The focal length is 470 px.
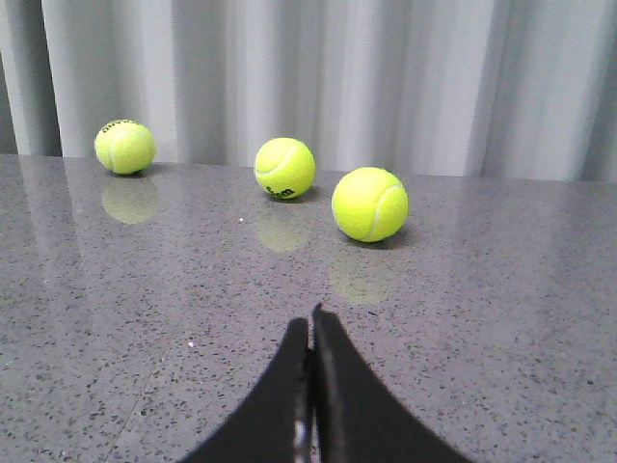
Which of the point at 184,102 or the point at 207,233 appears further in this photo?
the point at 184,102

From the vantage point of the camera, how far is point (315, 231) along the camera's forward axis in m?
0.447

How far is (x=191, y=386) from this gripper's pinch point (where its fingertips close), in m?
0.154

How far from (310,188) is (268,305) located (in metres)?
0.269

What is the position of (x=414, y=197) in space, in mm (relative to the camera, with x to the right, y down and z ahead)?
(127, -27, 555)

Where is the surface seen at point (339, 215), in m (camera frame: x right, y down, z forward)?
(0.030, -0.004, 0.412)

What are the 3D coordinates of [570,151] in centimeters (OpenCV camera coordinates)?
(35.3, -9.1, 63.9)

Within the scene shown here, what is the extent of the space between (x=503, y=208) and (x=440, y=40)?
0.777 ft

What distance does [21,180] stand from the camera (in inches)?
21.65

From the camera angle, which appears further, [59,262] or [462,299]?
[59,262]

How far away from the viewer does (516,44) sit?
62.0 cm

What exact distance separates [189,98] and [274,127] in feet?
0.387

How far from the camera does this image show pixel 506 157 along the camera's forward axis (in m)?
0.672

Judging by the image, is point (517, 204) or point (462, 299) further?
point (517, 204)

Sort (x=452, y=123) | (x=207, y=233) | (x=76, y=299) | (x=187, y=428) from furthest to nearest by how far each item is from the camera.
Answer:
(x=452, y=123) → (x=207, y=233) → (x=76, y=299) → (x=187, y=428)

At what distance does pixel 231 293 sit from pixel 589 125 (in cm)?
54.7

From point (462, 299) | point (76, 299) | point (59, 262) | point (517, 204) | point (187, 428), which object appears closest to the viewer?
point (187, 428)

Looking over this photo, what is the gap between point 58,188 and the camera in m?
0.530

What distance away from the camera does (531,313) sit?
1.075 ft

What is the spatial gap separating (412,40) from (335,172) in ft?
0.644

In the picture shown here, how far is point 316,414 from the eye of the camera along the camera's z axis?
9.7cm

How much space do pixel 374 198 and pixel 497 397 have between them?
18.8 cm

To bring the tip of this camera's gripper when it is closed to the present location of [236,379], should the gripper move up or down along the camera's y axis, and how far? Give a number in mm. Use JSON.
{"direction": "down", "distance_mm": 52}

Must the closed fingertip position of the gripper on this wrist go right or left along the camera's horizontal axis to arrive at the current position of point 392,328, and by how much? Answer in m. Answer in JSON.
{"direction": "right", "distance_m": 0.053}

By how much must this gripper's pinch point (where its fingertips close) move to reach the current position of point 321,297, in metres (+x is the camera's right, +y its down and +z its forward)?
(0.008, 0.022, 0.217)

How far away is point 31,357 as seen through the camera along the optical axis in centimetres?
26.2

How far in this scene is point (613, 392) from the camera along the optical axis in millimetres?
257
